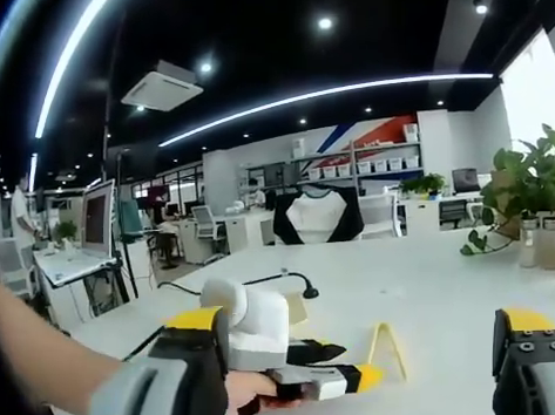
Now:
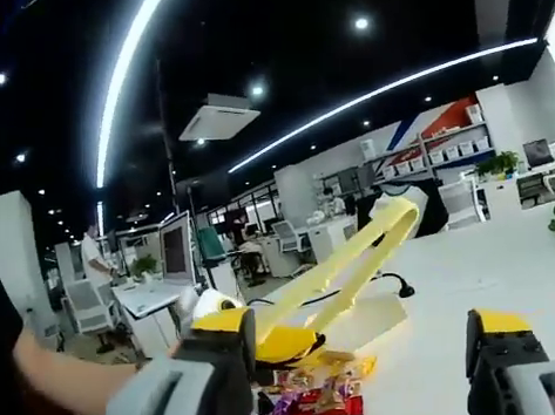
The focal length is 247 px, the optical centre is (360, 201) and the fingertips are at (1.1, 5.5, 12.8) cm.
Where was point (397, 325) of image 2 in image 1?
[296, 324]
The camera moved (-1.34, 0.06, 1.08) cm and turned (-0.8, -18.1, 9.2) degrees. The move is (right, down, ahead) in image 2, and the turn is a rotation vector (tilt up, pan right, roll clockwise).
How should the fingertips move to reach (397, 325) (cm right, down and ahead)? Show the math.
In image 1: (296, 324)
Lens distortion: too large to triangulate
Depth ≈ 35.0 cm
Right of the camera ≈ 5.7 cm
Down from the camera ≈ 19.5 cm
From the fingertips = (right, down, depth) - fingertips = (5.7, 19.5, 35.0) - (1.1, 5.5, 12.8) = (4.6, 14.0, 22.2) cm
Would closing now pinch that exact spot? no
